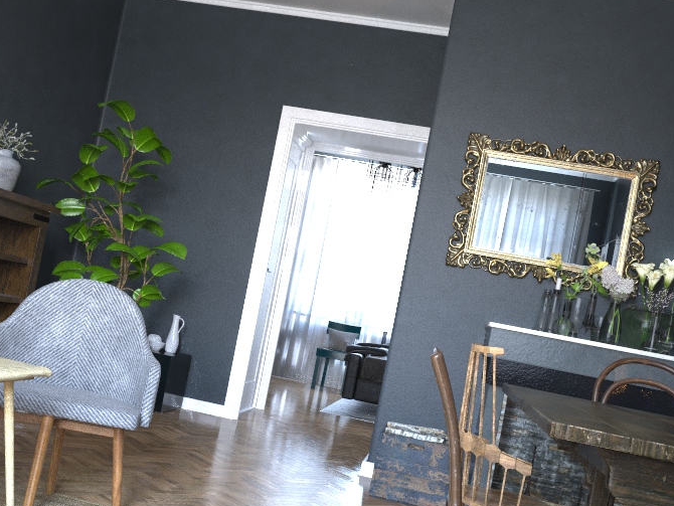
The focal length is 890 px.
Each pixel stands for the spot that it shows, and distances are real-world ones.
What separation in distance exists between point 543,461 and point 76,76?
3.96 metres

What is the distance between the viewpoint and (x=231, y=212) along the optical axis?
6.46 meters

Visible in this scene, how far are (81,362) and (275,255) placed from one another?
3.80 meters

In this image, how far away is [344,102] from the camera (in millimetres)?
6430

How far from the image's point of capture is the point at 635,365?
434cm

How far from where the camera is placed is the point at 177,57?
6.62m

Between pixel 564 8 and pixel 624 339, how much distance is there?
6.23ft

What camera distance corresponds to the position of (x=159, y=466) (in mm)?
4151

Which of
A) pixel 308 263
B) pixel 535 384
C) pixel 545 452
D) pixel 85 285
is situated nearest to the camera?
pixel 85 285

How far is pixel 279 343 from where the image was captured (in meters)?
11.0

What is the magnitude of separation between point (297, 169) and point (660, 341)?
348 cm

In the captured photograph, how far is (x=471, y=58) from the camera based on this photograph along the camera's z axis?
17.0 ft

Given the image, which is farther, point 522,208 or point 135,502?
point 522,208

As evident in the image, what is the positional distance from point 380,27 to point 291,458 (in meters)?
3.15

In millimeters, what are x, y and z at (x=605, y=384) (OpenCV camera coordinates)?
(1297, 640, 4365)

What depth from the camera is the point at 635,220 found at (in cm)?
496

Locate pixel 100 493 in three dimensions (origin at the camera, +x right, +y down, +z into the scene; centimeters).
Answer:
(-92, 93, 341)

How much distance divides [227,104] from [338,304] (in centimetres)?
475

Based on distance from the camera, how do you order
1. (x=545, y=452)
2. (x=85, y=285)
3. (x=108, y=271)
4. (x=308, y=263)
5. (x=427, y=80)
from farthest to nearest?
(x=308, y=263), (x=427, y=80), (x=108, y=271), (x=545, y=452), (x=85, y=285)

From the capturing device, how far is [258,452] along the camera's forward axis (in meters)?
5.10

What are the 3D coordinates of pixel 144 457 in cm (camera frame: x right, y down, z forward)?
(-94, 100, 429)

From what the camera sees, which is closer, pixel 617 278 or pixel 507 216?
pixel 617 278

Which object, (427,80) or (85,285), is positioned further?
(427,80)
